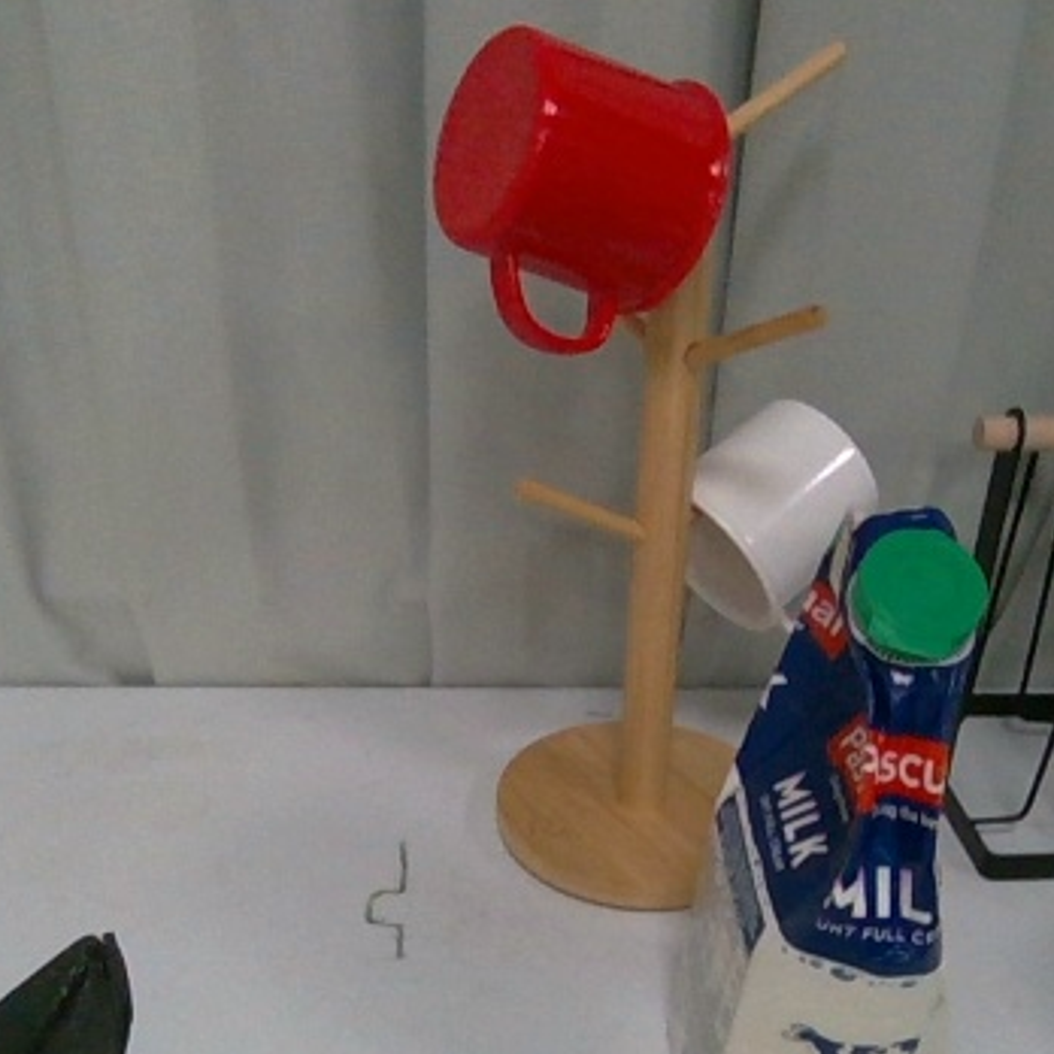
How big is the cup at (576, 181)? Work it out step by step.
Physical size ≈ 8.3 cm
Edge pixels: (522, 340), (617, 62)
Apparent size = √((617 - 522)² + (340 - 62)²) = 294 px
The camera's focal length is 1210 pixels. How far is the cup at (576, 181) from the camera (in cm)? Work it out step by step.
Distance = focal length × physical size / apparent size = 1210 × 8.3 / 294 = 34.2 cm
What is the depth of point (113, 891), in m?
0.50
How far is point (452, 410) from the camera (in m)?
0.52
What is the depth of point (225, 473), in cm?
53.7
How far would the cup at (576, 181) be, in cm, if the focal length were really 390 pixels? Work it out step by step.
Distance = focal length × physical size / apparent size = 390 × 8.3 / 294 = 11.0 cm
